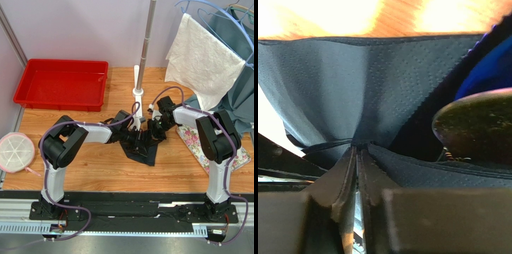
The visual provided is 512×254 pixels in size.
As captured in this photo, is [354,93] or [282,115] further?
[282,115]

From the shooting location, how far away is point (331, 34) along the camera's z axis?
3.97 inches

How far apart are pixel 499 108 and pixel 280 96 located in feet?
0.489

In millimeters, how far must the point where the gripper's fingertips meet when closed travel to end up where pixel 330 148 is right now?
23

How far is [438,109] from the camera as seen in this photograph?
9.3 centimetres

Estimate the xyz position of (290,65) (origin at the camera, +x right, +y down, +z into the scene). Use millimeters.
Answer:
(-56, -37, 131)

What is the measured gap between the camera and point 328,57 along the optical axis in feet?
0.354

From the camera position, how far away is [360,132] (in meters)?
0.135

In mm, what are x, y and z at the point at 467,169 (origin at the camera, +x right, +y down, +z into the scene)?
(32, 17, 94)

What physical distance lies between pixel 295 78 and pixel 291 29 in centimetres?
3.2

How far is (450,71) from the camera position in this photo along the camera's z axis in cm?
8.0

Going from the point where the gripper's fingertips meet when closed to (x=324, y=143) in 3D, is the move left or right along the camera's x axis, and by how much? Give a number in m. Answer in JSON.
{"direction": "left", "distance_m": 0.028}

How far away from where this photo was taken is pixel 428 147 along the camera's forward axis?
0.360 feet

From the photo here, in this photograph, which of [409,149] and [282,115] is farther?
[282,115]

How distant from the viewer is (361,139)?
0.459 feet

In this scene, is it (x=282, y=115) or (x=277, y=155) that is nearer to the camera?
(x=277, y=155)

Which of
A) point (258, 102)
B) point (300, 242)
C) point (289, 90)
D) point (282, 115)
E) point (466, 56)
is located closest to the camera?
point (300, 242)

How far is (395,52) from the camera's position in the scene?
0.283 feet

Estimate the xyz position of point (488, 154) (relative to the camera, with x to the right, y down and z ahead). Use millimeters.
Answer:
(38, 10, 89)

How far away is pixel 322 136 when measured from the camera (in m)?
0.168

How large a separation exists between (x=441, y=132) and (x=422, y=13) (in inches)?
1.77

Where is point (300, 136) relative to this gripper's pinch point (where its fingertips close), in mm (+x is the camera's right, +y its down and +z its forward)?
(-56, -8, 45)

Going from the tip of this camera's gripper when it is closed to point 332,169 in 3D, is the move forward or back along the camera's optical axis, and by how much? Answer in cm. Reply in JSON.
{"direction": "back", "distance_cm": 4.5}

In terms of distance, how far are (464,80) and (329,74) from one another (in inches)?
2.65

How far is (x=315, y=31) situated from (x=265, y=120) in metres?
0.165

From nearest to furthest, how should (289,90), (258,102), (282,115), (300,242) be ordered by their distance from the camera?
(300,242), (289,90), (282,115), (258,102)
